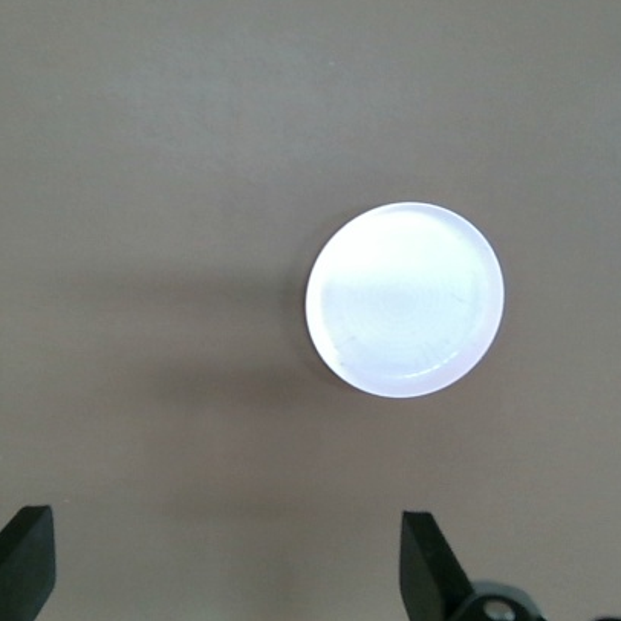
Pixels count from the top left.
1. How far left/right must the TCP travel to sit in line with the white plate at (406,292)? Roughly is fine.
right by 14 cm
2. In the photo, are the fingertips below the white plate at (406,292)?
yes
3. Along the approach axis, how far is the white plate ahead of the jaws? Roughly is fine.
approx. 40 cm
